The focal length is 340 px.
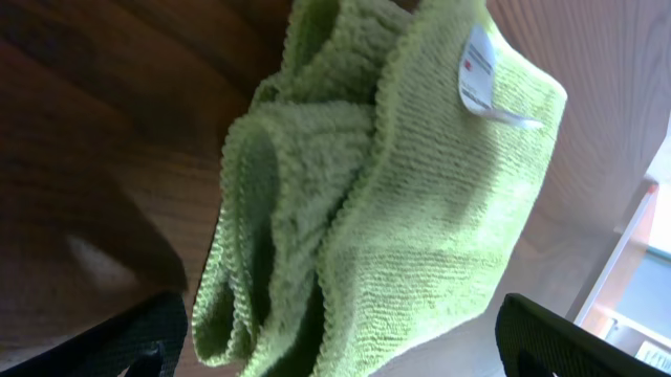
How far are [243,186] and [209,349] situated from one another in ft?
0.19

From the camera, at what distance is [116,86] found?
0.237ft

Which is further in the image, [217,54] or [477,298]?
[477,298]

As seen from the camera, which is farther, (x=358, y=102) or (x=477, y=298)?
(x=477, y=298)

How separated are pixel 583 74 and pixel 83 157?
0.31m

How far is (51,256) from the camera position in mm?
77

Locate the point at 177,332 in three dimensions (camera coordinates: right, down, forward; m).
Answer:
(-0.044, 0.039, 0.092)

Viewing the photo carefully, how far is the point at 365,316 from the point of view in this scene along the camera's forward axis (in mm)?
96

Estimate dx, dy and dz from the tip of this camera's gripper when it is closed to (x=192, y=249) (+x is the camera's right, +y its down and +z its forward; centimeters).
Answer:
(-4.2, -1.6, 0.5)

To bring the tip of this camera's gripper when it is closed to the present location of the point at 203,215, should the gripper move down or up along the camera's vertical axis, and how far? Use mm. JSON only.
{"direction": "up", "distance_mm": 26}

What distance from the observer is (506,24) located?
0.527ft

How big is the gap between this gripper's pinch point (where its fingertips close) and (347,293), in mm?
11

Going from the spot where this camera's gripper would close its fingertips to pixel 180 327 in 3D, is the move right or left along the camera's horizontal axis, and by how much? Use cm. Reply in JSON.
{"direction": "left", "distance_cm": 4.3}

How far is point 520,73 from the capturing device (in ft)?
0.40

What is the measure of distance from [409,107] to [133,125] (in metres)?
0.06

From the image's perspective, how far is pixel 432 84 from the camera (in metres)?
0.09

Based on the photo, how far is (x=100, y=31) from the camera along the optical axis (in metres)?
0.07

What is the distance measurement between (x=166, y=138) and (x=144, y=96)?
0.43 inches

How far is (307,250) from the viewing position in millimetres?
75

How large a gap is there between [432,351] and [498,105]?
22.9cm

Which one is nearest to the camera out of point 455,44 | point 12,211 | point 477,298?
point 12,211

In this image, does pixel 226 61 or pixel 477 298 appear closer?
pixel 226 61

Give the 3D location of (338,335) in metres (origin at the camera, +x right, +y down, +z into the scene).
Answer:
(0.000, 0.037, 0.087)

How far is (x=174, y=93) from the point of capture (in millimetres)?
80

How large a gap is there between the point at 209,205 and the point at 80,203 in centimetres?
3.0

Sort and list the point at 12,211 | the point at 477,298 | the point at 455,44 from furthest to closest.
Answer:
the point at 477,298
the point at 455,44
the point at 12,211

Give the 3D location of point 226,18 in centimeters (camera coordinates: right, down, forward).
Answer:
(-2.7, -4.1, 8.1)
